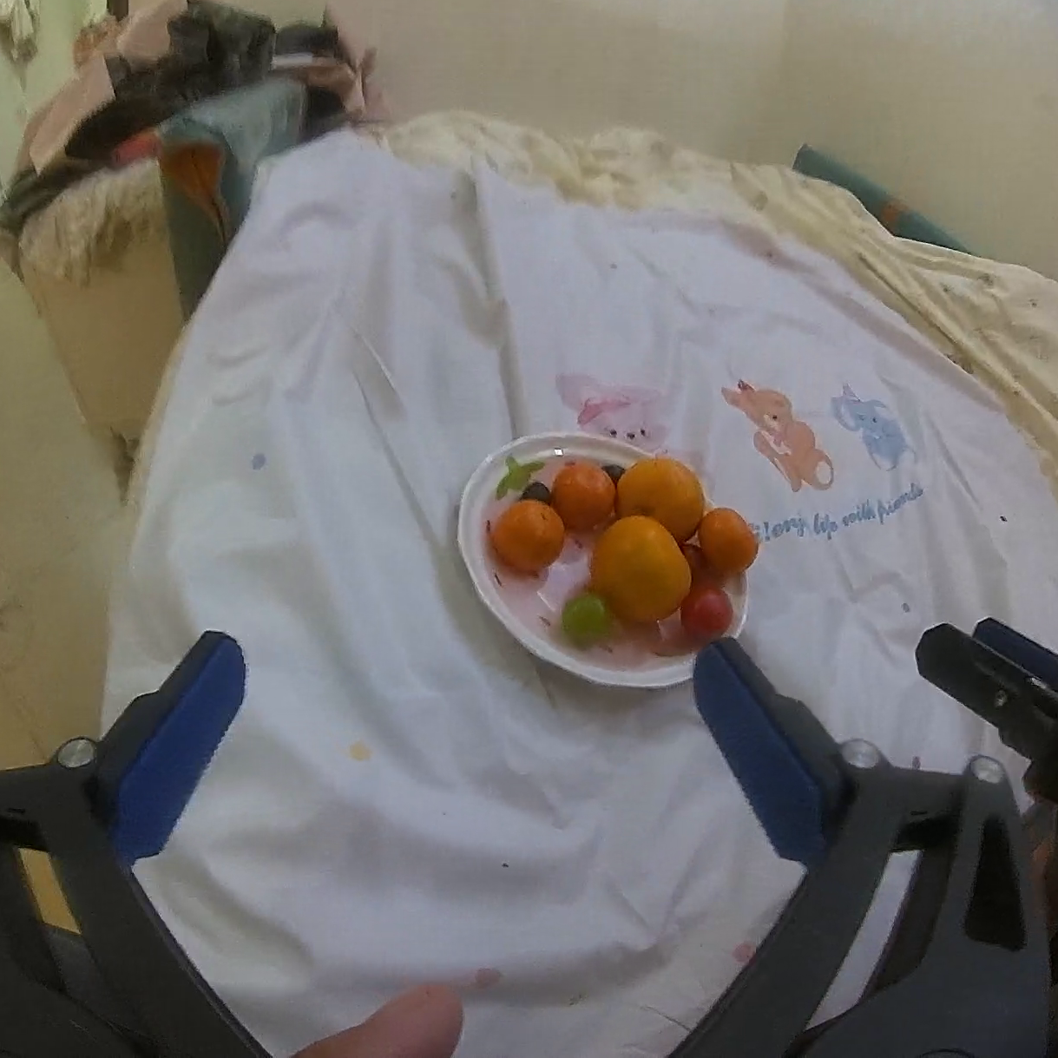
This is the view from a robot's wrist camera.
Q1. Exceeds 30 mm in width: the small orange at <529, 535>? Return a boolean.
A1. True

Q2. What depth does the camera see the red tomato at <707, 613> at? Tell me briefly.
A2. It's roughly 281 mm from the lens.

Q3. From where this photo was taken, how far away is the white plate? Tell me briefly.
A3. Estimated at 309 mm.

